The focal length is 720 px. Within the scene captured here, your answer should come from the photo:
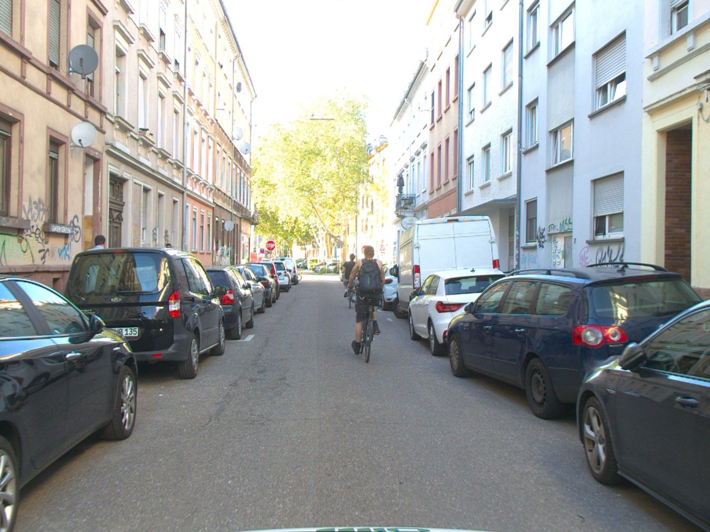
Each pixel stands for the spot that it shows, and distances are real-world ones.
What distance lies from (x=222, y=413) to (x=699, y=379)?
4662 mm

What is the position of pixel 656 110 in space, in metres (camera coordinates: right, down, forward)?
(5.40, -2.65, 12.97)

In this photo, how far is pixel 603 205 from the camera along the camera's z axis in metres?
15.7

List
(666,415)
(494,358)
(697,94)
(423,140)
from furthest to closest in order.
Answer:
1. (423,140)
2. (697,94)
3. (494,358)
4. (666,415)

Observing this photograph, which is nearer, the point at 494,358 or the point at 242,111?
the point at 494,358

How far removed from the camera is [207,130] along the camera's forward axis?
118ft

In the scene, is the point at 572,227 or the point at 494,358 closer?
the point at 494,358

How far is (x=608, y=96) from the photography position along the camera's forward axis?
1596 centimetres

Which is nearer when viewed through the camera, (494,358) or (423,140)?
(494,358)

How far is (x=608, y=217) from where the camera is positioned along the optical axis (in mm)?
15797

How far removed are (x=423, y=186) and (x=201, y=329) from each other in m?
33.0

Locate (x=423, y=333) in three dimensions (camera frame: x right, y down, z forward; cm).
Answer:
(134, 125, 1405)

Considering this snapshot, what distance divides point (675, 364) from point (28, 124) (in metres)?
13.2

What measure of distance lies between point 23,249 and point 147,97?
11307mm

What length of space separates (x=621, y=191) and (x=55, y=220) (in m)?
12.4

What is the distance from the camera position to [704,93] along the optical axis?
37.4 ft

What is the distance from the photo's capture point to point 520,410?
310 inches

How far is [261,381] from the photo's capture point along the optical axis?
9228mm

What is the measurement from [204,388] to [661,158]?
9.05 meters

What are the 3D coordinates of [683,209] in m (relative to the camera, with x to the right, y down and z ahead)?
(5.85, -0.97, 12.92)

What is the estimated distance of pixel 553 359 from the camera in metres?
7.32

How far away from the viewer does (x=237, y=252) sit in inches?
2022

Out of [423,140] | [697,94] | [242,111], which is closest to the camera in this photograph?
[697,94]
